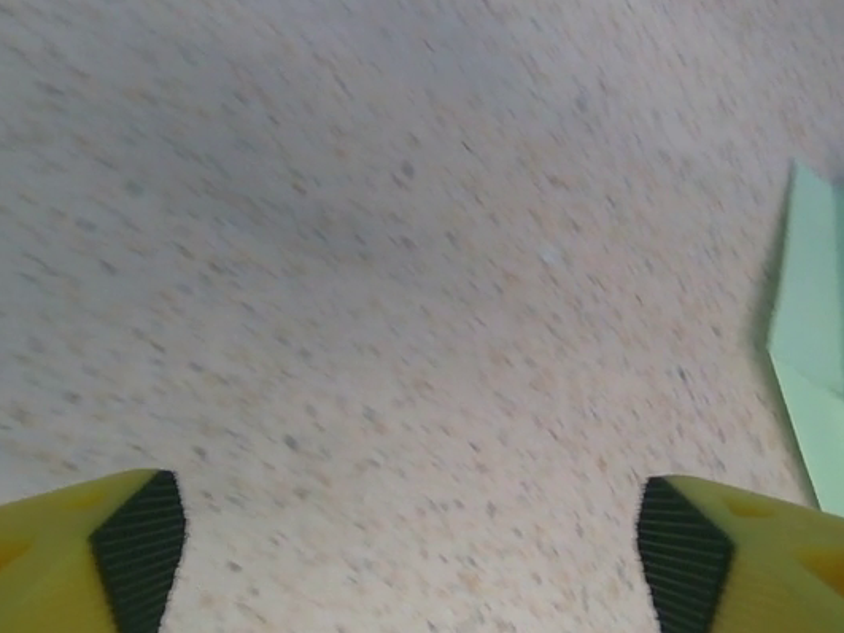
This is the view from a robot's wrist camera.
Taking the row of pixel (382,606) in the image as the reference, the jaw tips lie above it.
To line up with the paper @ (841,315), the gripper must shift right.
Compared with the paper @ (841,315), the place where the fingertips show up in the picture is lower.
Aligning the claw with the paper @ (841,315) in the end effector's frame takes 19.5 centimetres to the right and 7.0 centimetres down.
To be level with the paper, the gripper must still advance 17.6 centimetres.
